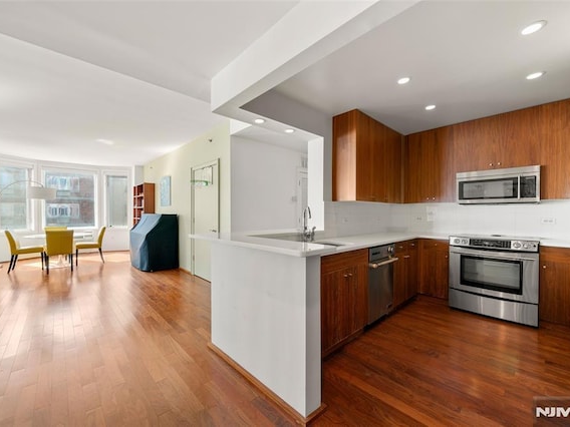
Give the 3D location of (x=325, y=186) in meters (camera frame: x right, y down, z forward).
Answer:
(0.50, -0.33, 3.20)

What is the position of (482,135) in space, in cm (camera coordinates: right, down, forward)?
(259, -102, 343)

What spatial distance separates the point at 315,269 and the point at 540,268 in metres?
2.86

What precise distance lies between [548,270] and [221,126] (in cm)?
460

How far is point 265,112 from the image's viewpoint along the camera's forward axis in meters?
2.48

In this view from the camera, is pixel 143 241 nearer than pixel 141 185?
Yes

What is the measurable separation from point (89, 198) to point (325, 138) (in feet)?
25.5

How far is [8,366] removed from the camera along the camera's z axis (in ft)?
6.37

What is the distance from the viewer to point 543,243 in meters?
2.86

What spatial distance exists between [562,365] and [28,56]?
5.29m

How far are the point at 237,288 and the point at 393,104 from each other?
260cm

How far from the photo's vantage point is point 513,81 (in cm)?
246

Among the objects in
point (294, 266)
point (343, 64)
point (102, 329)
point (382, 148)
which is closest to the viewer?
point (294, 266)

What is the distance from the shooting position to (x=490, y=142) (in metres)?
3.37

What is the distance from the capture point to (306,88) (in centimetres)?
248

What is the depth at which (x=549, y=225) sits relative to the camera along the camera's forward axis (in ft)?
10.5

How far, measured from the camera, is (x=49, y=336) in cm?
243

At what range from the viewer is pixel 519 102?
297 centimetres

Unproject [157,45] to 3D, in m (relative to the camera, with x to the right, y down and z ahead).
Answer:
(-0.95, -1.24, 1.83)

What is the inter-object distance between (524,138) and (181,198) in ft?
18.6

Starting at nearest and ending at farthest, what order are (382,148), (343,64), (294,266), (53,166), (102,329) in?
1. (294,266)
2. (343,64)
3. (102,329)
4. (382,148)
5. (53,166)

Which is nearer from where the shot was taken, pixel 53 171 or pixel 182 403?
pixel 182 403

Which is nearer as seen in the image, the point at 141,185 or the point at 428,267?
the point at 428,267
